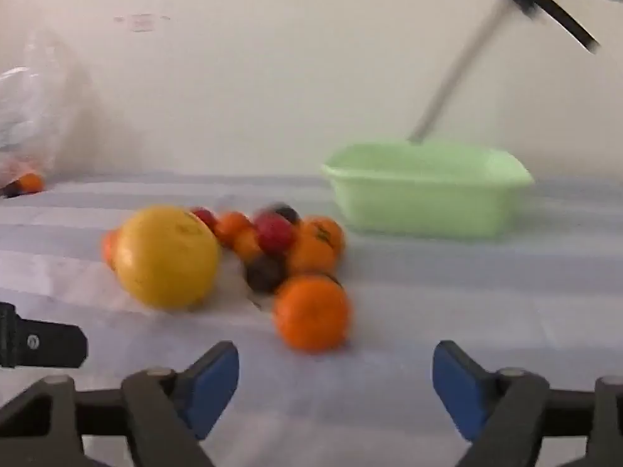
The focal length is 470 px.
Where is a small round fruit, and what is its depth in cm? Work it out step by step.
Pixel: (311, 305)
Endpoints: (312, 275), (312, 351)
Span in the image = 351 - 275 = 76 px
True span ≈ 3.3 cm
Depth = focal length · true span / span in the image = 470 · 3.3 / 76 = 20.4 cm
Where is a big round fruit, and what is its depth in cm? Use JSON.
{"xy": [161, 282], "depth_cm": 22.1}
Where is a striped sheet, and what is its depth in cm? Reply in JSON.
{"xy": [600, 285], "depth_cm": 23.9}
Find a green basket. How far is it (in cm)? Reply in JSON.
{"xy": [408, 189], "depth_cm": 35.1}
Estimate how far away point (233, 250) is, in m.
0.294
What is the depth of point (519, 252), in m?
0.289
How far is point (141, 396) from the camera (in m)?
0.080
